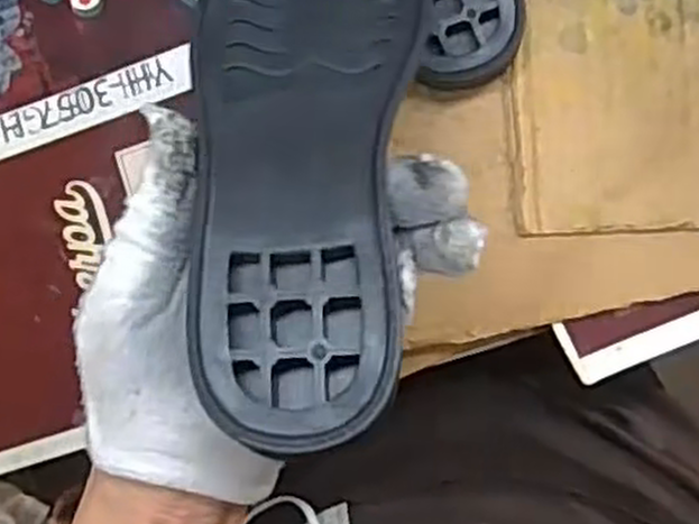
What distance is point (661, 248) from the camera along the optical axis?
0.404 metres

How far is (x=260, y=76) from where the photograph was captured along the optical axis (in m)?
0.291

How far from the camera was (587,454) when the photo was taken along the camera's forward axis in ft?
1.475

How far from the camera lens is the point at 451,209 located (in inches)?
10.44

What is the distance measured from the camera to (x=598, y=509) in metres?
0.405

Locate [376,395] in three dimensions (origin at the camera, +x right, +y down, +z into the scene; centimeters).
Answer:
(0.7, 3.5, 24.8)

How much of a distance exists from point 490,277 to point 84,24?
236 millimetres

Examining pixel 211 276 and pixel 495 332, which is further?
pixel 495 332

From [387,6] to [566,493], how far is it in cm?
23.1

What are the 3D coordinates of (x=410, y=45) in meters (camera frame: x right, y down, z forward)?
(0.020, -0.073, 0.294)

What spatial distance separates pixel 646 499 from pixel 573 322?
0.089 metres

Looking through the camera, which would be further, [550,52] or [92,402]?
[550,52]

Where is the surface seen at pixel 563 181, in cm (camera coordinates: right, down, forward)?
(9.3, -3.6, 39.5)

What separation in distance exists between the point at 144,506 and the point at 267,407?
84 millimetres

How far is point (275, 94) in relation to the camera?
287mm

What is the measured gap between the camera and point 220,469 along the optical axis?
0.998 feet

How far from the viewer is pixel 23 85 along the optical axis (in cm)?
44.4

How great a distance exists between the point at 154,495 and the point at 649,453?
0.957 feet

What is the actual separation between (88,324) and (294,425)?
7.7cm

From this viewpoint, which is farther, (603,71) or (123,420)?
(603,71)

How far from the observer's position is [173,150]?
27.2cm
